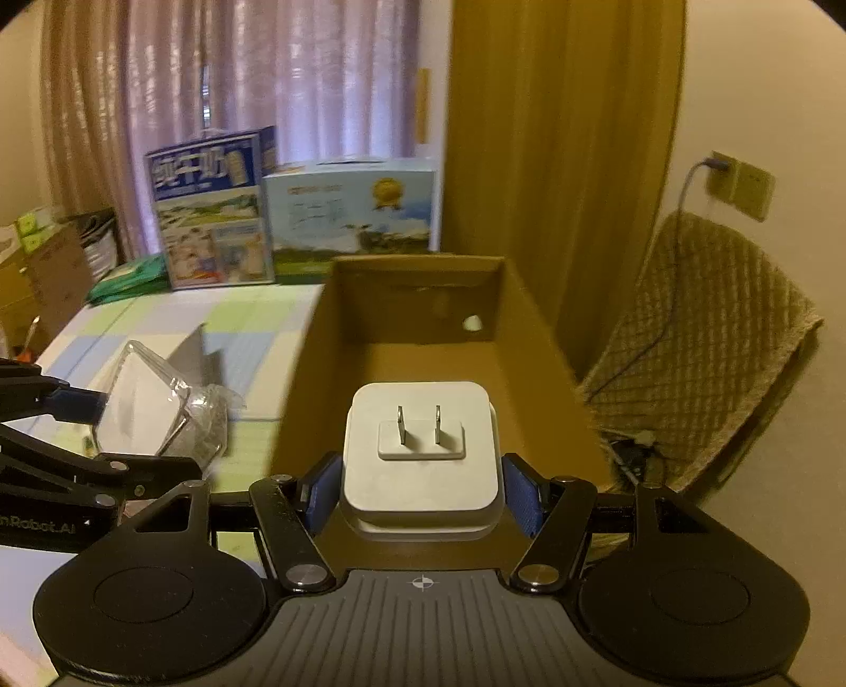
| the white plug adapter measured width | 2 inches |
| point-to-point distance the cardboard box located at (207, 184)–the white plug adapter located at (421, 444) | 25 inches |
